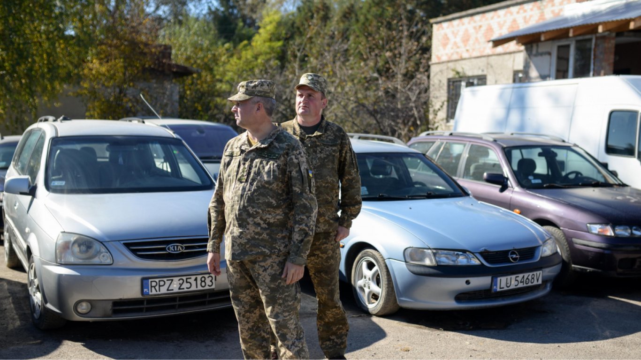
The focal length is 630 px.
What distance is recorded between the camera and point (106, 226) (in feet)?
15.1

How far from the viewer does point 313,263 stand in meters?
4.02

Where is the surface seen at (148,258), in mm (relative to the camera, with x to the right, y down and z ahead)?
(-1235, 569, 4523)

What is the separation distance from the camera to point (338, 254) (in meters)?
4.09

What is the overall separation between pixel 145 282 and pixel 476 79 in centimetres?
1602

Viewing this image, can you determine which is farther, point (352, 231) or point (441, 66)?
point (441, 66)

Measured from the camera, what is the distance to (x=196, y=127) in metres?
10.2

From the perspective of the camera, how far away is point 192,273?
459cm

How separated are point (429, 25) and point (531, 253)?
82.4 feet

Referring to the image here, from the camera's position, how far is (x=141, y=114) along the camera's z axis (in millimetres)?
18547

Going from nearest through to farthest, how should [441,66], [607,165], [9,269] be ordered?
[9,269], [607,165], [441,66]

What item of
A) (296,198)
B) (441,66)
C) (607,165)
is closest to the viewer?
(296,198)

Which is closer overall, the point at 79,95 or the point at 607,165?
the point at 607,165

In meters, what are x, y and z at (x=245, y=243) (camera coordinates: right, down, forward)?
(-0.40, 0.34, 3.33)

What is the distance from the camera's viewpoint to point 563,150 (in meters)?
7.76

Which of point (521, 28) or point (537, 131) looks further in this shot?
point (521, 28)

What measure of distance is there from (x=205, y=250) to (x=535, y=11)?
592 inches

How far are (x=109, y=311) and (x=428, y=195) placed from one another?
10.8 feet

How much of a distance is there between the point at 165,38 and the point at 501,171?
28663 millimetres

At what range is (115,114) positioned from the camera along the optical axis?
17.8 m

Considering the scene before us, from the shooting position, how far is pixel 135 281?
4.43m

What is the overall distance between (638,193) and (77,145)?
19.6 feet

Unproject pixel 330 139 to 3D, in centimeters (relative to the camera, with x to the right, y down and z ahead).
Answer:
(6, -27, 419)
